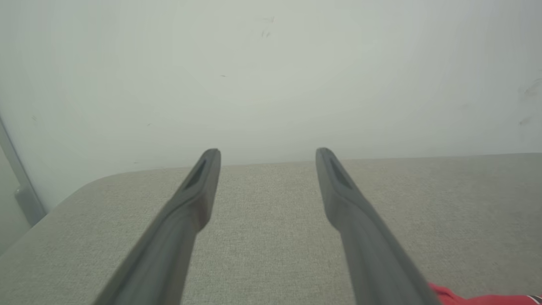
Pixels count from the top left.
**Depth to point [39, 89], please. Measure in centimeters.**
It's about 60.6cm away.

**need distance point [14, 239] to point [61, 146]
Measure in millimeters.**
My estimate is 295mm.

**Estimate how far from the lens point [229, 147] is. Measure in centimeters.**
Its depth is about 67.4cm.

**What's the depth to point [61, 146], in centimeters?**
That's 67.8cm.

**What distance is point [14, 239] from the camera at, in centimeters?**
That's 67.1cm.

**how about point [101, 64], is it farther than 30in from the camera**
nope

